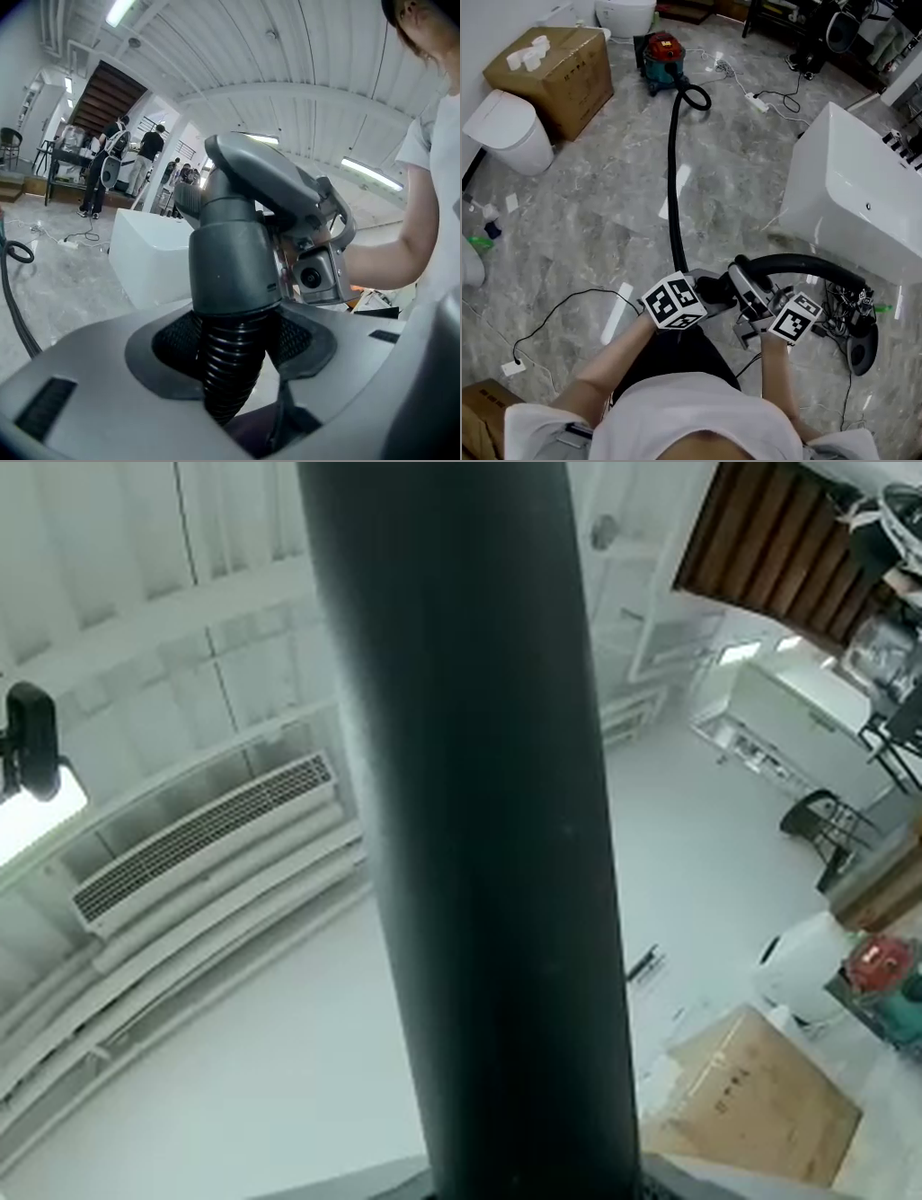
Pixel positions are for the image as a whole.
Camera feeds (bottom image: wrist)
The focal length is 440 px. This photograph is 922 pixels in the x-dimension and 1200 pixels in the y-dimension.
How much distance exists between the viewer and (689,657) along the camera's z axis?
3.97m

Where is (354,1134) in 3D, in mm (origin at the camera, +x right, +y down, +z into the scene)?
(-554, 1363, 1747)

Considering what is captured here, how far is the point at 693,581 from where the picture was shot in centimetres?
319.1

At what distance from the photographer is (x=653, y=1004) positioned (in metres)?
2.17

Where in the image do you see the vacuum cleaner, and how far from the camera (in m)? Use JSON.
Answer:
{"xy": [894, 998], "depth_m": 0.938}

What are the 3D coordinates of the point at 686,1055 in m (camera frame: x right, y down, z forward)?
(0.881, 0.876, 1.431)

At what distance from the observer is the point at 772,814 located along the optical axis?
3456mm

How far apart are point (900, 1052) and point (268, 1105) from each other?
282.2 centimetres

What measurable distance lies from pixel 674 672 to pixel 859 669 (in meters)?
1.68

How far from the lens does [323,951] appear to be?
241.4 cm

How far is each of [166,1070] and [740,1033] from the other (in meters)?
2.66

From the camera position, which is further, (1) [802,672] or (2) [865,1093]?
(1) [802,672]

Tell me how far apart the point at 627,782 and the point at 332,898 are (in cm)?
246.6

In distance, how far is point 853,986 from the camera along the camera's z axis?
1.11 m

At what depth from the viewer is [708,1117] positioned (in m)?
1.02

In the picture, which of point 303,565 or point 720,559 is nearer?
point 303,565

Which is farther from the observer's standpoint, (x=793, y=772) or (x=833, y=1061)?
(x=793, y=772)

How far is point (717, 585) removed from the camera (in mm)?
3181
